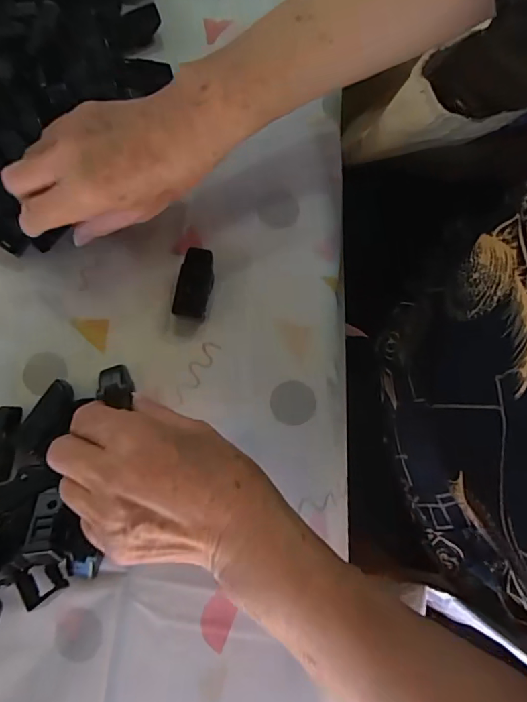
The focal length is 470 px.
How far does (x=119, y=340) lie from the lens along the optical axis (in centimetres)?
34.4

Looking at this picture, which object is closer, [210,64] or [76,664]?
[210,64]

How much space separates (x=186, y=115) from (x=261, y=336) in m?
0.156

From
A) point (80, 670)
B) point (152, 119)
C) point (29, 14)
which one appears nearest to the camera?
point (152, 119)

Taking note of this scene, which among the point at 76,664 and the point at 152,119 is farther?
the point at 76,664

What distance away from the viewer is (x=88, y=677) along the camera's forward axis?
1.008ft

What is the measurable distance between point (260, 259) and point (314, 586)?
0.714 ft

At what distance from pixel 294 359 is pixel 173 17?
0.306m

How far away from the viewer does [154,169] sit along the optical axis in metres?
0.276

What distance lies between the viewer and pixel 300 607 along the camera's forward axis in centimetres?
23.3

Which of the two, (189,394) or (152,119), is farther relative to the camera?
(189,394)

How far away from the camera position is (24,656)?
0.310 metres

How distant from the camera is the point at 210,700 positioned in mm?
306

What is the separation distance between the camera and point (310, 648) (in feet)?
0.769

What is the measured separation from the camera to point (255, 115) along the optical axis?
273mm

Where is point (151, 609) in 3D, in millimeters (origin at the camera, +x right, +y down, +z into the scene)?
(-74, 168, 315)

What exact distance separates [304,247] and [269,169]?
0.218 feet

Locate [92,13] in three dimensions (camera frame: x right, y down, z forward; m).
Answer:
(-0.140, -0.277, 0.364)

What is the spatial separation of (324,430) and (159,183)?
204 millimetres

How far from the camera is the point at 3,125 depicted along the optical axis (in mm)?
328

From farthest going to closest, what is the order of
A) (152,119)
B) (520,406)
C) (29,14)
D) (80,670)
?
(29,14) > (80,670) > (152,119) > (520,406)

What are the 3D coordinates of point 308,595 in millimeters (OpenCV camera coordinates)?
(21, 117, 232)

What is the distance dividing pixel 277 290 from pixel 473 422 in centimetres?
15.7
